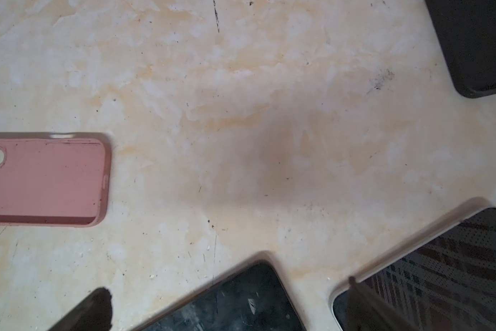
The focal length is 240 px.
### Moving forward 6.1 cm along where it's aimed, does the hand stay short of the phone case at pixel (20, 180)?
yes

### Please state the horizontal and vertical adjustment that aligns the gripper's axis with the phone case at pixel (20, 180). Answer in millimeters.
196 mm to the left / 24 mm down.

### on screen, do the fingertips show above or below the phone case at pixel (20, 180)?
Below.

